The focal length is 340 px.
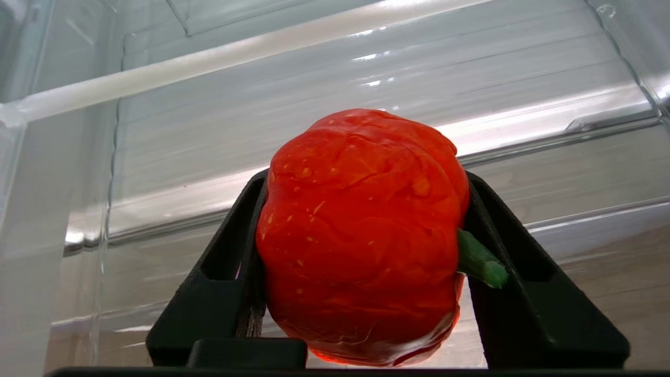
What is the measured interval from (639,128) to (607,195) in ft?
0.203

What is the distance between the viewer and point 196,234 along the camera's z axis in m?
0.283

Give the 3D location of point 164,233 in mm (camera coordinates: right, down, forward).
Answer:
(-147, 37, 287)

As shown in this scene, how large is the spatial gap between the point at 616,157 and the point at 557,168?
0.139 feet

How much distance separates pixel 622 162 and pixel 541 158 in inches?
2.18

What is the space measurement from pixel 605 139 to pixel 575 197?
55 millimetres

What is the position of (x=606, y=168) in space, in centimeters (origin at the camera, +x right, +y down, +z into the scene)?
(20.4, -1.6, 25.2)

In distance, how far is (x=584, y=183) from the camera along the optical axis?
9.93 inches

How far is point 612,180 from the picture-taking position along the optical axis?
0.248m

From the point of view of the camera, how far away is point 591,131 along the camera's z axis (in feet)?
0.862

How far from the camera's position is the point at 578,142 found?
26.3 centimetres

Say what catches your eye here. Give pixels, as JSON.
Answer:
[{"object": "bumpy orange-red fruit", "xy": [361, 235]}]

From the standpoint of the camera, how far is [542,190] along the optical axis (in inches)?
10.09

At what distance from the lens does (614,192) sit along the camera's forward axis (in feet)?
0.806

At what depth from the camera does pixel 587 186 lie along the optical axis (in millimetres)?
251
